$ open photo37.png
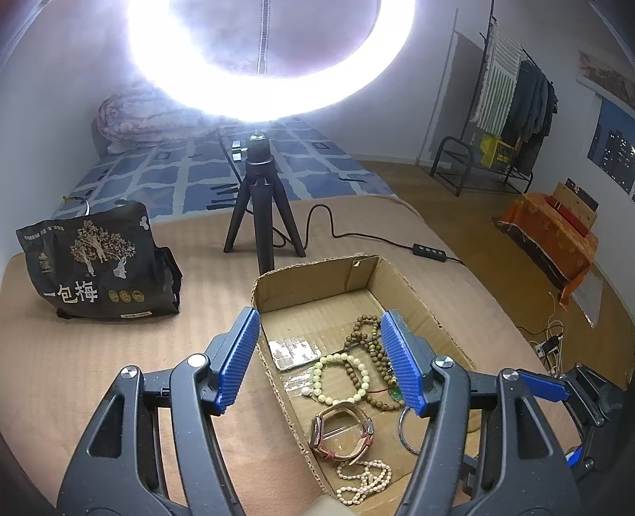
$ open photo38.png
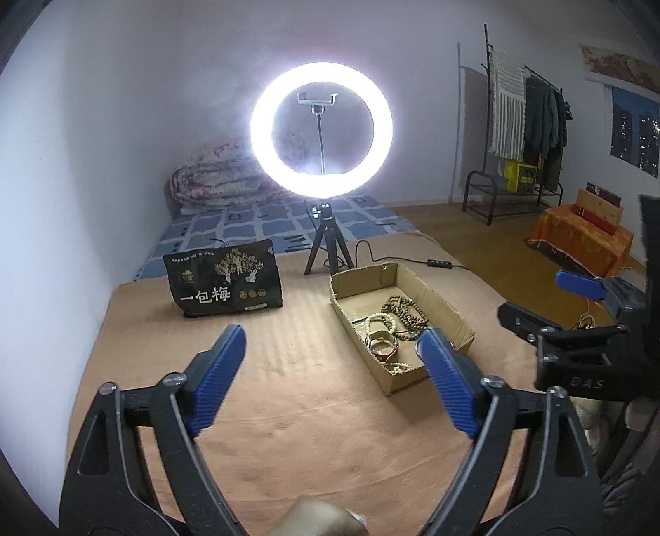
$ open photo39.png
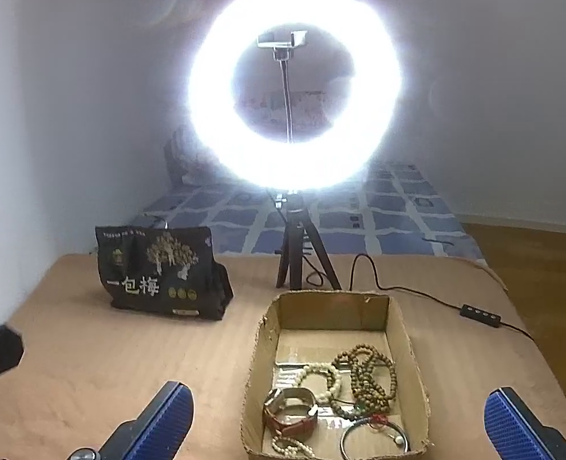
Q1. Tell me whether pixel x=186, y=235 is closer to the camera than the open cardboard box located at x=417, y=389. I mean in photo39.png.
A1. No.

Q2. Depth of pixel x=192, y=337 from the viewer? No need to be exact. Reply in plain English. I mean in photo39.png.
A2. Relative to the camera, pixel x=192, y=337 sits at a depth of 508 mm.

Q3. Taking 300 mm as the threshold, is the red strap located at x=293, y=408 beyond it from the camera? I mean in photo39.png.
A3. Yes.

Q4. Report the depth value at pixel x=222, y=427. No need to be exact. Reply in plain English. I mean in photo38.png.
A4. The picture puts pixel x=222, y=427 at a depth of 287 mm.

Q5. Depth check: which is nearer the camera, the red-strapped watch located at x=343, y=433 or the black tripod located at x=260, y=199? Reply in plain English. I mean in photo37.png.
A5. Of the red-strapped watch located at x=343, y=433 and the black tripod located at x=260, y=199, nearest the camera position is the red-strapped watch.

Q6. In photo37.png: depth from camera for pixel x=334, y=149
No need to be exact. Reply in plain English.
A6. Looking through the camera, pixel x=334, y=149 is about 886 mm away.

